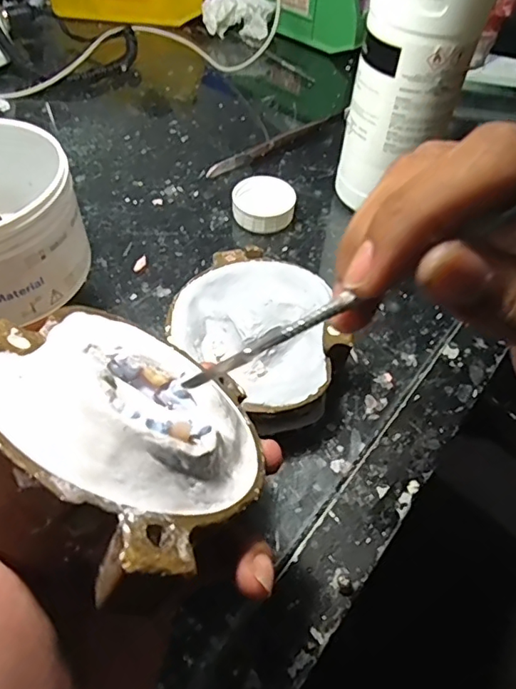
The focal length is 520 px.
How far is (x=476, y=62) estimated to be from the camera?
1.666 feet

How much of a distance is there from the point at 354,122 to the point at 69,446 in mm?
309

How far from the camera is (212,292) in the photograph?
0.986 ft

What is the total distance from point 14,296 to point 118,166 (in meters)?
0.218

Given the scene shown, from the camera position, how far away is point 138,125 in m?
0.456

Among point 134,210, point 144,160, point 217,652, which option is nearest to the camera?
point 217,652

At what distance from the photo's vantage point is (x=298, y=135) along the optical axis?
0.445m

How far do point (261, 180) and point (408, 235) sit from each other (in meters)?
0.276

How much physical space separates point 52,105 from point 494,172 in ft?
1.538

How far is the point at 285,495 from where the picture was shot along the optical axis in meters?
0.258

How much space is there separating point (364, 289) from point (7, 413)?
92mm

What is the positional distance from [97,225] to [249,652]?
28.8 centimetres

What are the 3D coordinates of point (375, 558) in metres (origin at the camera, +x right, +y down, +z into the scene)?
(0.054, 0.100, 0.243)

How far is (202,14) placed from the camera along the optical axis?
0.563 m

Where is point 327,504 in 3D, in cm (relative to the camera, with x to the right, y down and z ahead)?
(3.5, 8.0, 25.9)

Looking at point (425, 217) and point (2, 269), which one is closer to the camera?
point (425, 217)

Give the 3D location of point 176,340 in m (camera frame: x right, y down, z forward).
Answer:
(-0.043, -0.002, 0.275)

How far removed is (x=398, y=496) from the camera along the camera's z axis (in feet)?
0.858

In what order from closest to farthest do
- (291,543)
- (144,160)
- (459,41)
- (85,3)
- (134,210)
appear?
(291,543)
(459,41)
(134,210)
(144,160)
(85,3)

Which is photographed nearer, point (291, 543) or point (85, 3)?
point (291, 543)

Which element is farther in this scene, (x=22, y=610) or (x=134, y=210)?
(x=134, y=210)

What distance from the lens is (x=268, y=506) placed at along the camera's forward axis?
0.254 m

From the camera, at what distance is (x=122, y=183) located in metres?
0.406
